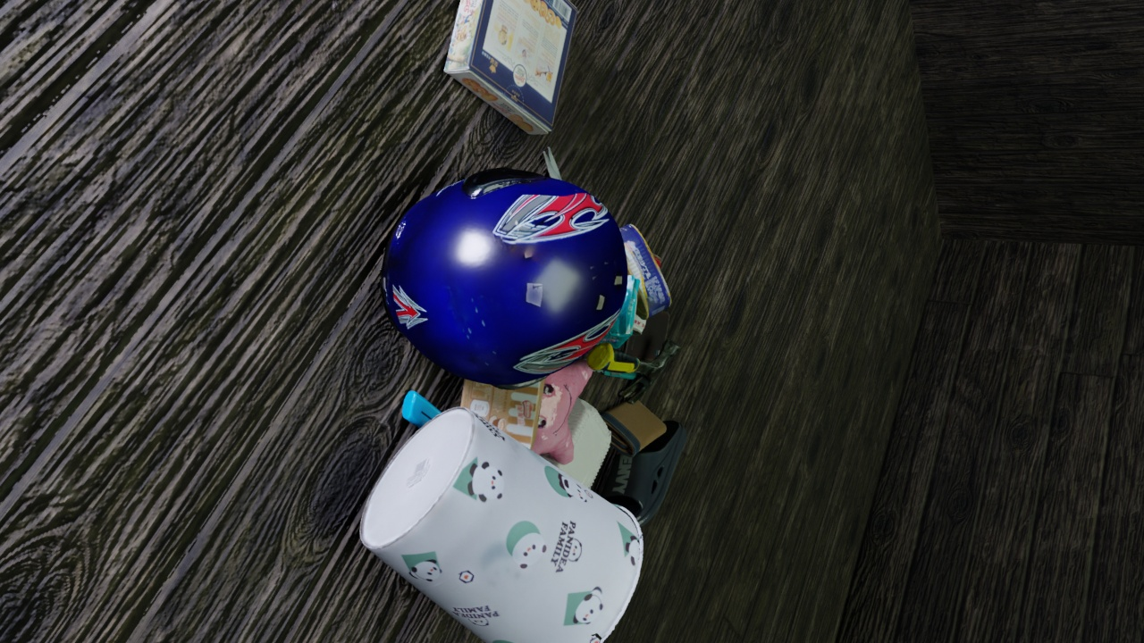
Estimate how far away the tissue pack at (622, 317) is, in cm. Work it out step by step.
Edges: (640, 280), (613, 346)
Actual size across the view ≈ 10.9 cm
Size in pixels = √((640 − 613)² + (346 − 280)²) = 71 px
Focal length ≈ 820 px
Depth = focal length × actual size ÷ size in pixels = 820 × 10.9 ÷ 71 = 125.9 cm
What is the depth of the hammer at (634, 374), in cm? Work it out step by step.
Edges: (589, 353), (676, 353)
Actual size across the view ≈ 13.5 cm
Size in pixels = 676 − 589 = 87 px
Depth = focal length × actual size ÷ size in pixels = 820 × 13.5 ÷ 87 = 127.2 cm
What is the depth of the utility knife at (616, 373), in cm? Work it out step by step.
Edges: (591, 368), (636, 368)
Actual size across the view ≈ 7.5 cm
Size in pixels = 636 − 591 = 45 px
Depth = focal length × actual size ÷ size in pixels = 820 × 7.5 ÷ 45 = 136.7 cm
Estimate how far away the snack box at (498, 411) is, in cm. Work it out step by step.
Edges: (460, 405), (540, 405)
Actual size across the view ≈ 10.2 cm
Size in pixels = 540 − 460 = 80 px
Depth = focal length × actual size ÷ size in pixels = 820 × 10.2 ÷ 80 = 104.5 cm
